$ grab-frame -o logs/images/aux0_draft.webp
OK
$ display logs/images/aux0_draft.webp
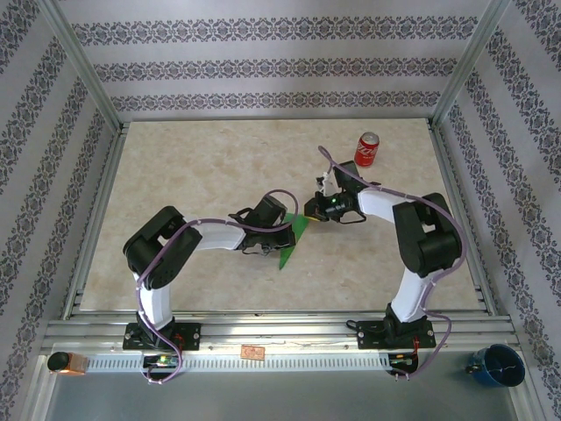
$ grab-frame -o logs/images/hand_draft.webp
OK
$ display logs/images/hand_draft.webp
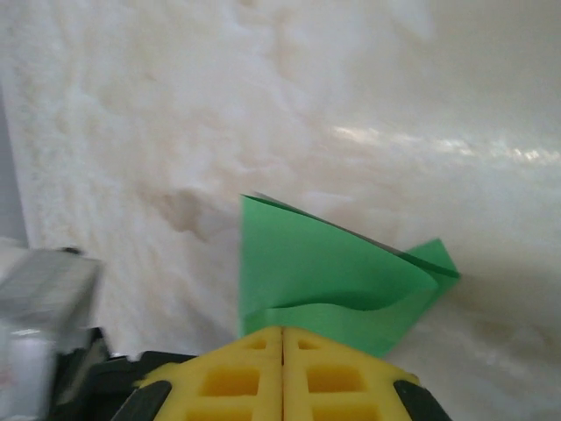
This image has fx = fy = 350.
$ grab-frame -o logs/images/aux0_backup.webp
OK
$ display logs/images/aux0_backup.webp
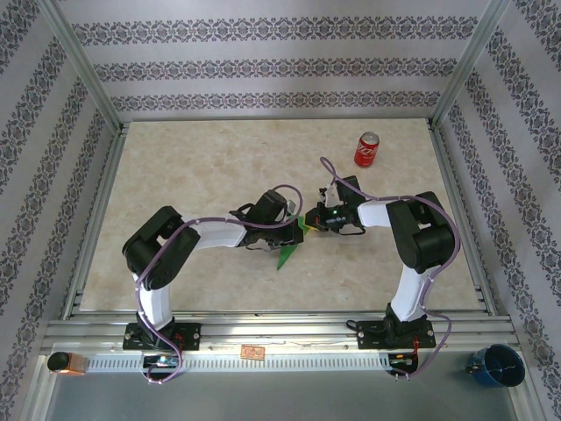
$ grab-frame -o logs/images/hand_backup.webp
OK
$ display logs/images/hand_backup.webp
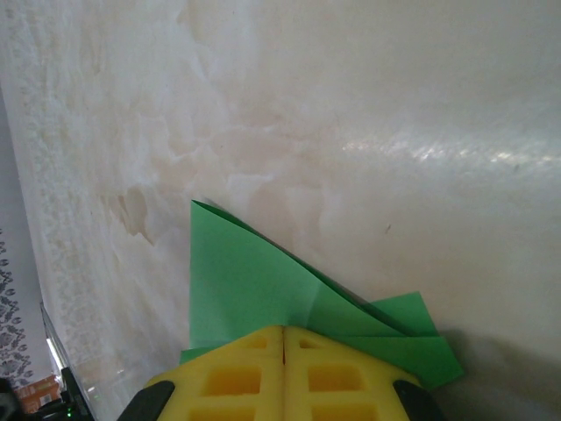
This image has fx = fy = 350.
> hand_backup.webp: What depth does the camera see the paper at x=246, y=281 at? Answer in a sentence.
I'd estimate 0.11 m.
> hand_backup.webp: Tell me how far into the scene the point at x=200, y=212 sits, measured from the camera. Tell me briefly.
Somewhere near 0.12 m.
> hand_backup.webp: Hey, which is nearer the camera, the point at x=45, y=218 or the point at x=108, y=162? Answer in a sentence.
The point at x=108, y=162 is nearer the lens.
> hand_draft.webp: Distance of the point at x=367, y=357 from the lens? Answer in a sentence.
The point at x=367, y=357 sits about 0.07 m away.
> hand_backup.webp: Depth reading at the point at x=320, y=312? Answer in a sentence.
Its depth is about 0.08 m.
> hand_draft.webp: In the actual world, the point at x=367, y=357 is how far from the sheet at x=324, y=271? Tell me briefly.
Just about 0.05 m.
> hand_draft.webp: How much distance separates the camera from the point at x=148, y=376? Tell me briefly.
Somewhere near 0.15 m.
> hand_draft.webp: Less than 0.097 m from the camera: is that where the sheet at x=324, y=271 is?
no
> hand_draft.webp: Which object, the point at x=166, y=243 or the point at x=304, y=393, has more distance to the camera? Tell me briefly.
Probably the point at x=166, y=243.
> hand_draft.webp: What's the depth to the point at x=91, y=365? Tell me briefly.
About 0.15 m from the camera.
